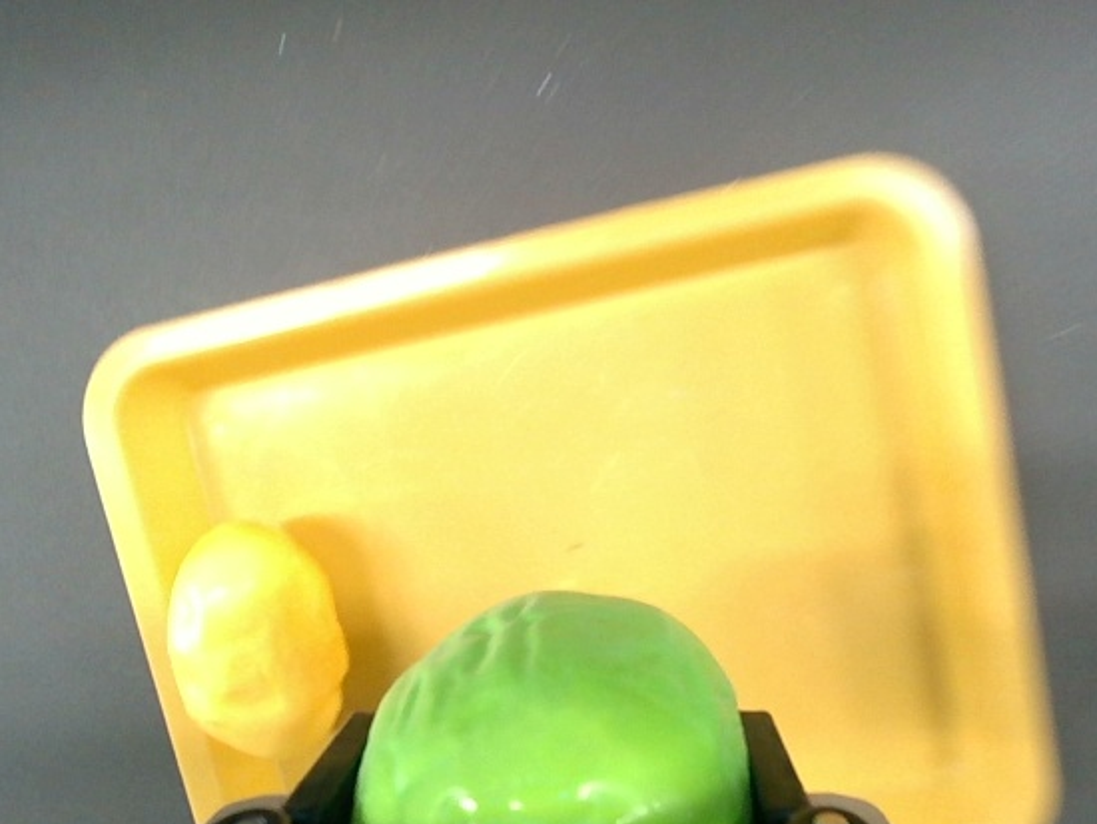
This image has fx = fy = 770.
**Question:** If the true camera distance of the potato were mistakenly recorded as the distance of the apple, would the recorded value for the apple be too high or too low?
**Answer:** too high

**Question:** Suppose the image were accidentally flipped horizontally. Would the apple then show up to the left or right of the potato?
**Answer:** left

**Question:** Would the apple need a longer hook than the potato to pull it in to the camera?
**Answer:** no

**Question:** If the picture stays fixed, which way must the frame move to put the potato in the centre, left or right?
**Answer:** left

